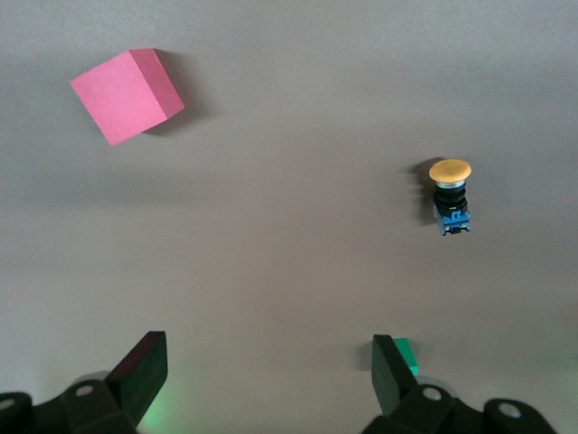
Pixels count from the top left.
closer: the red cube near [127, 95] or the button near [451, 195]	the red cube
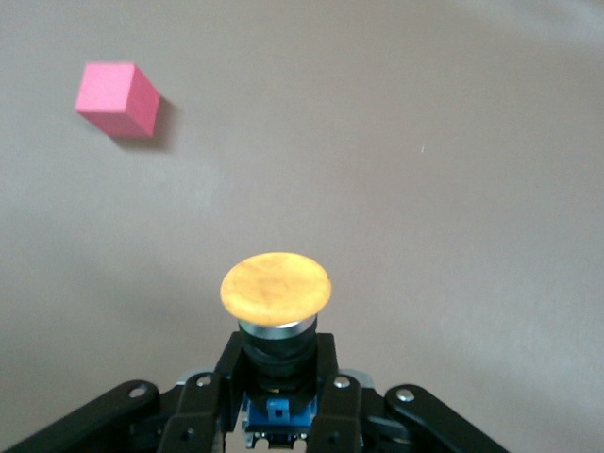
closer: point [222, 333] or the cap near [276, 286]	the cap near [276, 286]
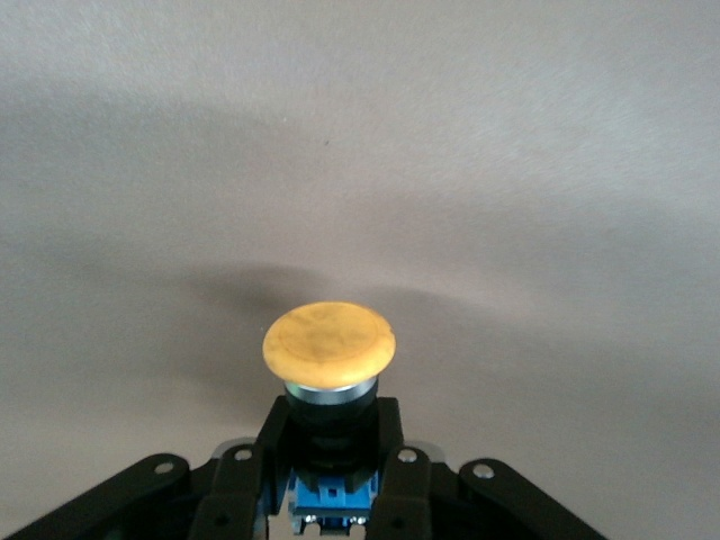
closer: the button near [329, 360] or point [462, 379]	the button near [329, 360]
